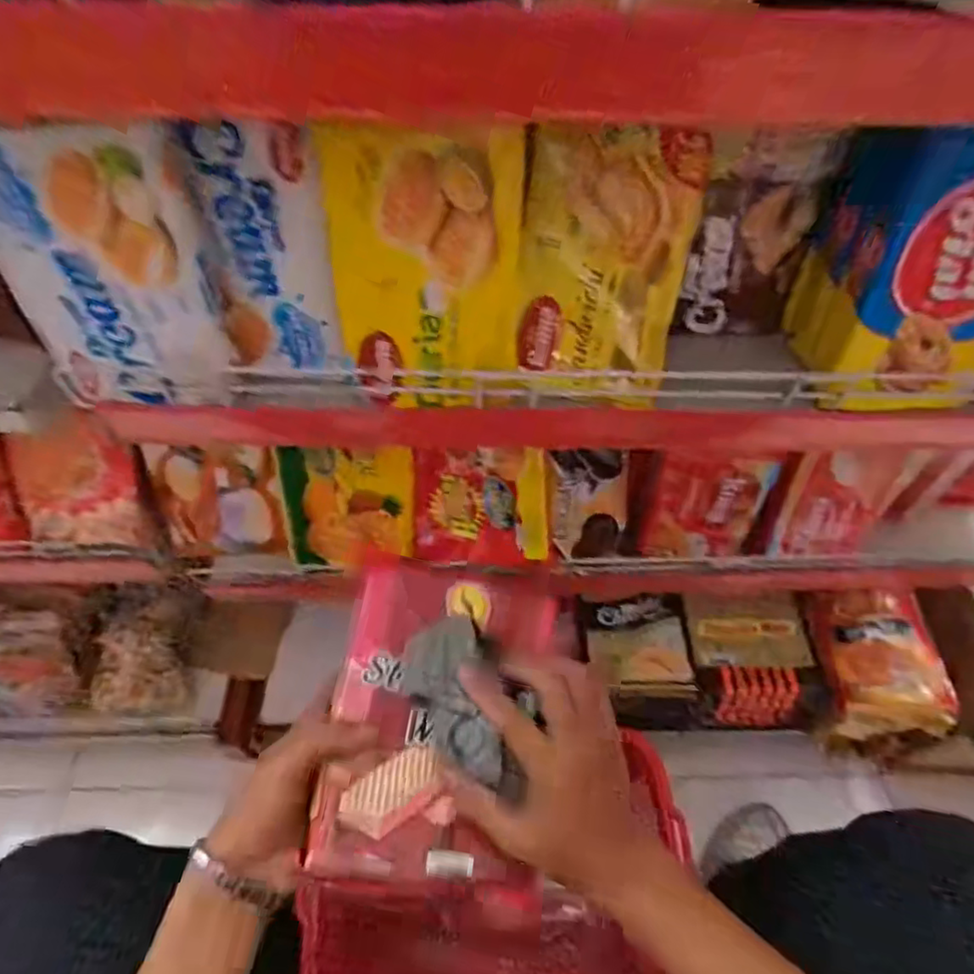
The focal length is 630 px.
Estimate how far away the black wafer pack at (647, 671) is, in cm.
82.2
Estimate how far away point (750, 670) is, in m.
0.79
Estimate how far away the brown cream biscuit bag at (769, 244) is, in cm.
47.5
